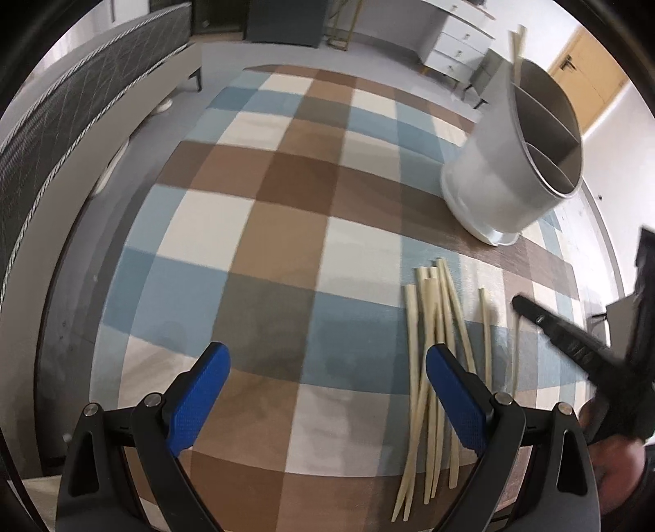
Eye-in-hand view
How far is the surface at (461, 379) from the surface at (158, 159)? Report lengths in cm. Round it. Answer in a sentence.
The direct distance between the surface at (461, 379) and the surface at (158, 159) works out to 86 cm.
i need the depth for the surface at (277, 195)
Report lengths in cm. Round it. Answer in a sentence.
The surface at (277, 195) appears at a camera distance of 20 cm.
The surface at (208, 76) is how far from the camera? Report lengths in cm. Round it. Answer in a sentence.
The z-distance from the camera to the surface at (208, 76) is 80 cm.
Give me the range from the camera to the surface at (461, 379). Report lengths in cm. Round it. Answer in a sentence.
From where the picture was taken, the surface at (461, 379) is about 8 cm away.
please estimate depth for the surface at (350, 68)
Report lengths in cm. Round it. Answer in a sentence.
The surface at (350, 68) has a depth from the camera of 103 cm.
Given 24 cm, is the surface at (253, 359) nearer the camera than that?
yes
